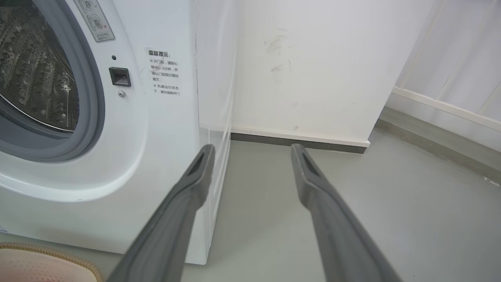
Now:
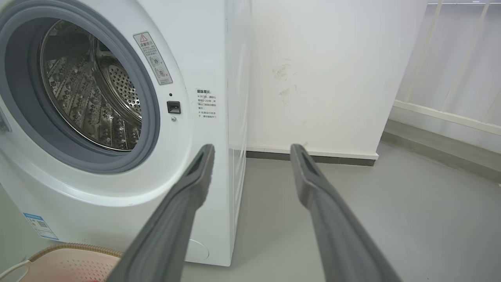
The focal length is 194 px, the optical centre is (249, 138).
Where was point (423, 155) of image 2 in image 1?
[413, 144]
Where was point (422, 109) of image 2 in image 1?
[416, 96]
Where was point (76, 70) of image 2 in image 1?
[20, 28]
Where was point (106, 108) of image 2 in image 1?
[62, 77]
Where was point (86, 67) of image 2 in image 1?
[33, 25]
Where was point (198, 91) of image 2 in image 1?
[150, 52]
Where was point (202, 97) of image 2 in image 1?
[157, 63]
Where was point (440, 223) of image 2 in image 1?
[429, 218]
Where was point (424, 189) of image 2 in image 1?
[413, 181]
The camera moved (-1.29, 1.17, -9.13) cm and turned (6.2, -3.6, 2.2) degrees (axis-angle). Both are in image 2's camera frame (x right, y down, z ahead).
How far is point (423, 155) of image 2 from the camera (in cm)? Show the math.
Match in image 1: (413, 144)
Lens distortion: too large to triangulate
Estimated depth ≈ 112.3 cm
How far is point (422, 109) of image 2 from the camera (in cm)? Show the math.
Match in image 1: (416, 96)
Lens distortion: too large to triangulate
Estimated depth ≈ 125.8 cm
